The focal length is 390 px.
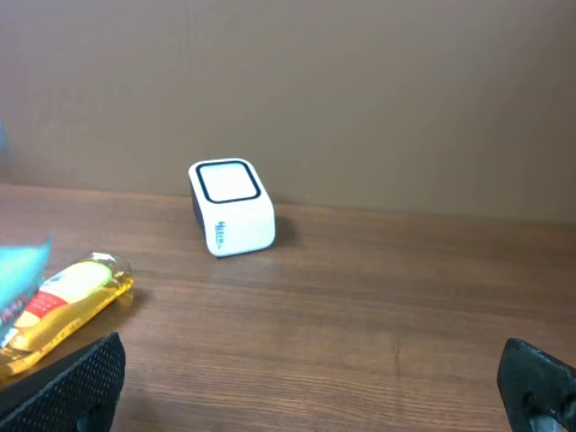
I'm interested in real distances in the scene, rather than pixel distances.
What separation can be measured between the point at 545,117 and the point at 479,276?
256 mm

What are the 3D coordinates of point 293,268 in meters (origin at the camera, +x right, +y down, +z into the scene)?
(0.007, 0.062, 0.468)

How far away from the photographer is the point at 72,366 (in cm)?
7.8

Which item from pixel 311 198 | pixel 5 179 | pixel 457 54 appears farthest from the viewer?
pixel 5 179

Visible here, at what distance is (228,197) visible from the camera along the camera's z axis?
0.490 m

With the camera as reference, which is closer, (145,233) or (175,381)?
(175,381)

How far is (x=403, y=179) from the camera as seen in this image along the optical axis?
591 millimetres

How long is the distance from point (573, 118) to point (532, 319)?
31.2cm

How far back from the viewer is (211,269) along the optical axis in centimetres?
46.3

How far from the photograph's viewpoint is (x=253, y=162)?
0.614 m

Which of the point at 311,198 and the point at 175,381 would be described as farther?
the point at 311,198

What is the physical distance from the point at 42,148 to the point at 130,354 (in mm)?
469

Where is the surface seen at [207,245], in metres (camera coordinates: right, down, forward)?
(-0.104, 0.038, 0.512)

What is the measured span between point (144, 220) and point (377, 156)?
354mm

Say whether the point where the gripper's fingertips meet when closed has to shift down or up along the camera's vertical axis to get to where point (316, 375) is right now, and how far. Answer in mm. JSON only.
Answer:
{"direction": "down", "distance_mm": 98}

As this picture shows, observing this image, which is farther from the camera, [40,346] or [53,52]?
[53,52]

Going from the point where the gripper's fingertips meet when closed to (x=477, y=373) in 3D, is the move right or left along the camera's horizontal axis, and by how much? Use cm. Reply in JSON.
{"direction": "right", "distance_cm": 15.6}

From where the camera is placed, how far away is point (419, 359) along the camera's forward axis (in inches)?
13.30

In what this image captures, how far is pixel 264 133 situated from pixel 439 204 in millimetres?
295

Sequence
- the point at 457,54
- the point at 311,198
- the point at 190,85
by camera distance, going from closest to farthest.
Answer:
the point at 457,54 < the point at 190,85 < the point at 311,198

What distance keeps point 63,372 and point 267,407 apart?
24.8 cm

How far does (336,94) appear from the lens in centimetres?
54.9

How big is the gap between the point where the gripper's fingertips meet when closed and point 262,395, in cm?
23.6

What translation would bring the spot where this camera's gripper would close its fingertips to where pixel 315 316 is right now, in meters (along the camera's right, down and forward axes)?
(0.022, 0.066, 0.296)

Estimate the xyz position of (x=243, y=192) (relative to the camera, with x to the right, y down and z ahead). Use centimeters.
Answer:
(-5.6, -3.0, 49.9)

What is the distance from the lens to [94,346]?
0.087m

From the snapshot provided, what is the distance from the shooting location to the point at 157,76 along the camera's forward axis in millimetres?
575
